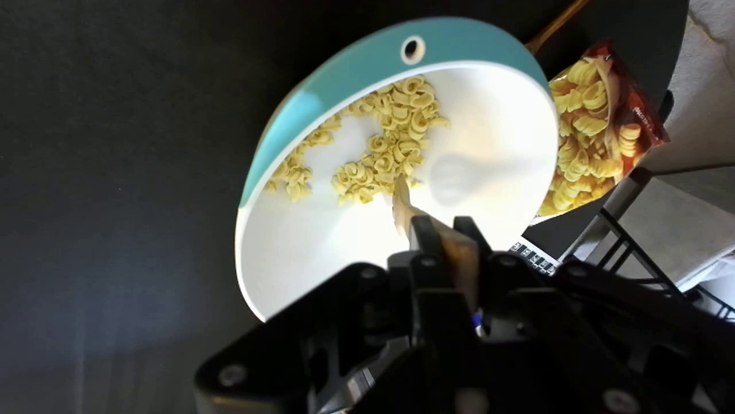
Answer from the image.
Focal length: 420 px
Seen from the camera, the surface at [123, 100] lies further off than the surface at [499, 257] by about 20.1 cm.
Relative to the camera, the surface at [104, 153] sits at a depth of 35.1 cm.
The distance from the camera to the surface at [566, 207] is 52.7 cm.
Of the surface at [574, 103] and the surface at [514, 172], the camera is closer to the surface at [514, 172].
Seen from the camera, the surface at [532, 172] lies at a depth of 34.6 cm.
